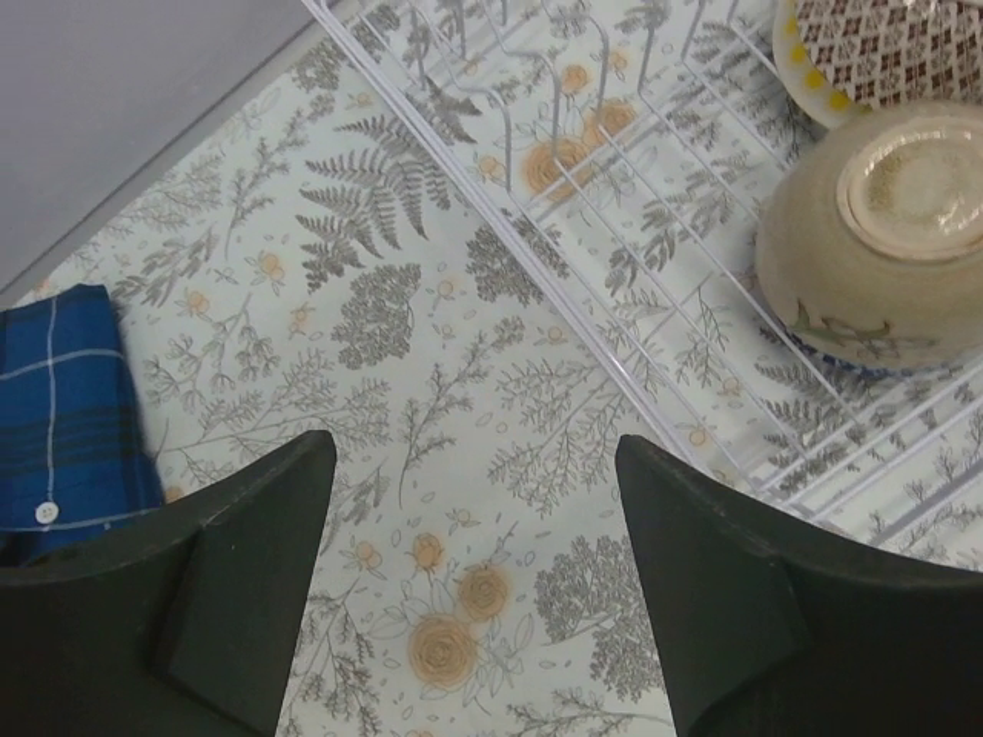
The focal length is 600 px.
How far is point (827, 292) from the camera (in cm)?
24.8
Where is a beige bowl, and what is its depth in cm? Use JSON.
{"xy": [871, 231], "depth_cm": 23.0}
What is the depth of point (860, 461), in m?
0.307
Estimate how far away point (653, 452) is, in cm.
12.8
